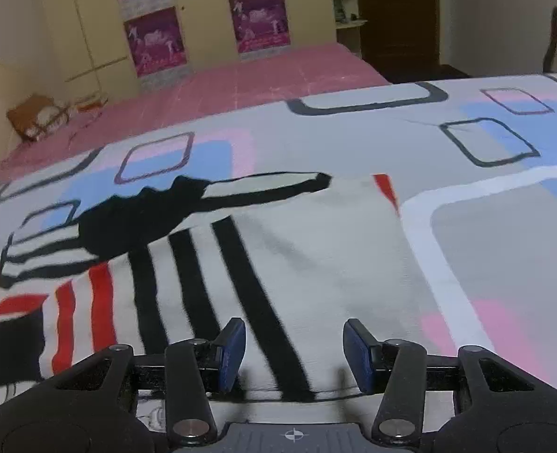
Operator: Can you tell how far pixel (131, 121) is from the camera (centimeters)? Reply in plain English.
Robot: The distance from the camera to pixel (131, 121) is 154.5 cm.
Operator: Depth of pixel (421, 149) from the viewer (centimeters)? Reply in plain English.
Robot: Looking through the camera, pixel (421, 149) is about 37.3 cm away.
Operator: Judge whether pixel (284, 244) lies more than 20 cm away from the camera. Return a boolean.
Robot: true
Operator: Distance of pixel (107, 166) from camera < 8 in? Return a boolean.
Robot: false
